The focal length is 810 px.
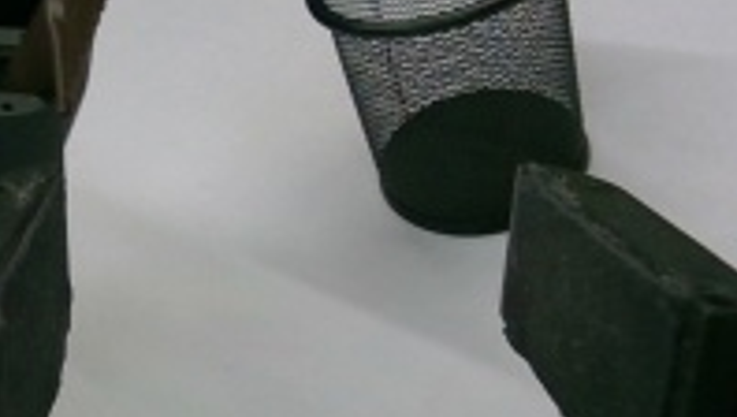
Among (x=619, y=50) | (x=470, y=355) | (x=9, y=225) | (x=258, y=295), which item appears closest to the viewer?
(x=9, y=225)

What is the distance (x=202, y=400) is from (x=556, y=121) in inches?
6.30

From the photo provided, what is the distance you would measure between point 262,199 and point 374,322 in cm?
9.2

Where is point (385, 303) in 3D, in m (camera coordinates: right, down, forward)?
(0.005, 0.034, 0.305)

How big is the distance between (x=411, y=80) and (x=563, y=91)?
0.058 m

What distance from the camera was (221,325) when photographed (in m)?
0.314

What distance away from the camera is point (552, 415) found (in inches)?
10.24

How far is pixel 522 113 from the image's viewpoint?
0.287 meters

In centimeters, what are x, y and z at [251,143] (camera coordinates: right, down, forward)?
(-5.9, -3.2, 39.6)

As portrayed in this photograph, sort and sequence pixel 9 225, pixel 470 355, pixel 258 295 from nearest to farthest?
pixel 9 225
pixel 470 355
pixel 258 295

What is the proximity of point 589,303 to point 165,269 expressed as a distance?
289mm

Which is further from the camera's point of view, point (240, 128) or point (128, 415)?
point (240, 128)

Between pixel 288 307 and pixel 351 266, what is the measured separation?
29mm

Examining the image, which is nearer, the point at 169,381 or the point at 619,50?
the point at 169,381

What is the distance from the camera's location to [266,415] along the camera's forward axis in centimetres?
28.1

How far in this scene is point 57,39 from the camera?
0.157 metres

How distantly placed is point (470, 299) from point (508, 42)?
9.1 centimetres

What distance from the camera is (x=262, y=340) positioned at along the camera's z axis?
0.305 meters

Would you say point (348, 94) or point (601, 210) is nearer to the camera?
point (601, 210)

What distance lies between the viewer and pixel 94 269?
0.356 m

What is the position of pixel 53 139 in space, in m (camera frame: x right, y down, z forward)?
(-0.069, -0.015, 0.169)

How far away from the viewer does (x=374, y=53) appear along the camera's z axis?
26.8 centimetres

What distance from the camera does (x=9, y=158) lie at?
0.164 m
